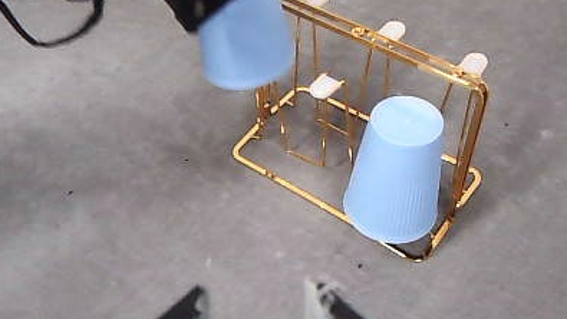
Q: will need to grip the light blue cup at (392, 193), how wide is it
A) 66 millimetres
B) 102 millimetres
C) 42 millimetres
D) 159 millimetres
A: A
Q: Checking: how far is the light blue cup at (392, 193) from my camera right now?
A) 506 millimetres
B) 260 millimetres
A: A
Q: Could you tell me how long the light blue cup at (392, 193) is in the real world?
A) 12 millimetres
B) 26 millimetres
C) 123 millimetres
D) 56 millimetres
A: C
